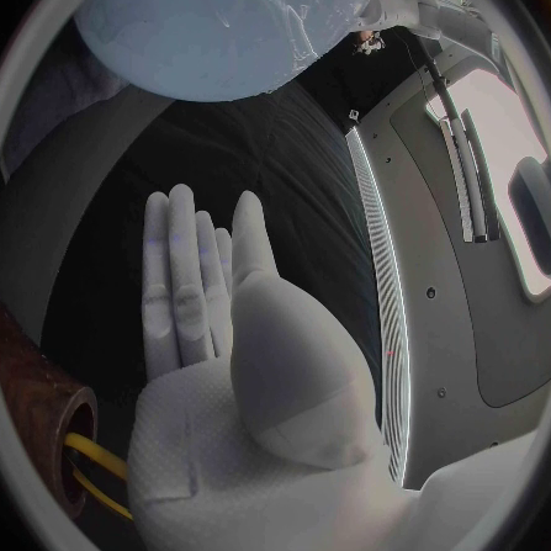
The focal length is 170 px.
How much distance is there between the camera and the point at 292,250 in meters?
0.817

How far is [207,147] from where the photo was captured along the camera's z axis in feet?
2.053

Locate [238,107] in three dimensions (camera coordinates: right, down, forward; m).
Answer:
(-0.227, -0.832, 0.807)

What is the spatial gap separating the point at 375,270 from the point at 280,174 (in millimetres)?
1182

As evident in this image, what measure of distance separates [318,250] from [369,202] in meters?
1.230

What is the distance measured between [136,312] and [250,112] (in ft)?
3.565

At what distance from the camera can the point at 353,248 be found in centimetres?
127.5

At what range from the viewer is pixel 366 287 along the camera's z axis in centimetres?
128.4

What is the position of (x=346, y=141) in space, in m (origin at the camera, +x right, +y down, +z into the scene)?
(1.146, -1.699, 2.154)

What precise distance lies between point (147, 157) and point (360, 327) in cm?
143.6

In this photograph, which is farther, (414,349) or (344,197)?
(344,197)

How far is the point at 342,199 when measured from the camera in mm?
1367

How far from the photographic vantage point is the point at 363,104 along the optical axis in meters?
1.760

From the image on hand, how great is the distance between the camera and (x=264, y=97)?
1.013 m

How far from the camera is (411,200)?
1235mm

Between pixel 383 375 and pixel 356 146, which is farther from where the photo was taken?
pixel 356 146

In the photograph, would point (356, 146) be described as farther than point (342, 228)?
Yes

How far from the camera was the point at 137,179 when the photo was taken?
16.75 inches

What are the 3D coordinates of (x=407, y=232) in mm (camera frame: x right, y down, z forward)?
(1237, -314, 1245)

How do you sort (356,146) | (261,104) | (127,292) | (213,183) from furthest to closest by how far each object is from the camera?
(356,146) → (261,104) → (213,183) → (127,292)

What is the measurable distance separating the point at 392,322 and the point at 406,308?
153 millimetres

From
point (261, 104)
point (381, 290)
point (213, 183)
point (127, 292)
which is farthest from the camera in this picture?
point (381, 290)

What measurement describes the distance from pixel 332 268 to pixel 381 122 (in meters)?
2.042
